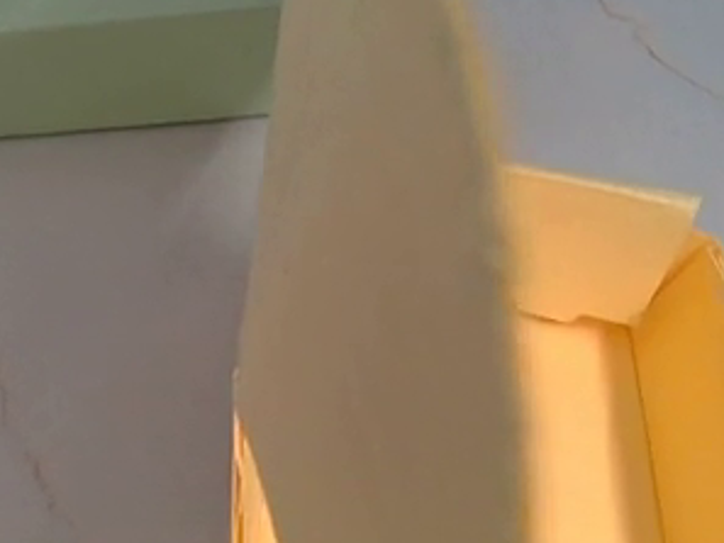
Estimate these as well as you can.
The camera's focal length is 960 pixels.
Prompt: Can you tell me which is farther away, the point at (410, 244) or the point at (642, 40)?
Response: It would be the point at (642, 40).

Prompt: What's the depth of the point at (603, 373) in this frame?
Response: Maybe 0.261 m.

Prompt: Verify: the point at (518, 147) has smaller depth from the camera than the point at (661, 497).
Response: No.

